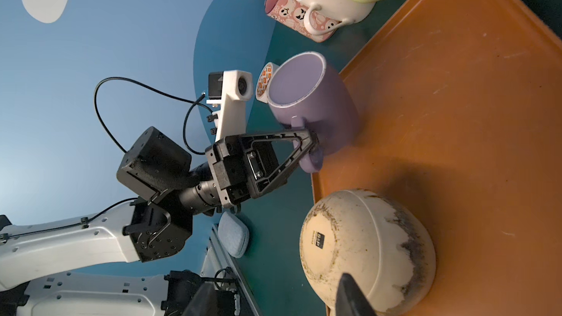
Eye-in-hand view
Question: If a lamp at the camera lit two equally pale objects, which would get more light, the purple mug at (310,101) or the pink panda mug at (284,9)? Return JSON.
Answer: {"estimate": "the purple mug"}

Question: To slip past the orange tray at (492,141) without contact, should the gripper travel along the right or left part of the frame? Return JSON.
Answer: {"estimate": "left"}

Question: I want a half-size crop that excludes the part of the orange tray at (492,141). Which half do I discard, right or left? Return JSON.
Answer: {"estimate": "right"}

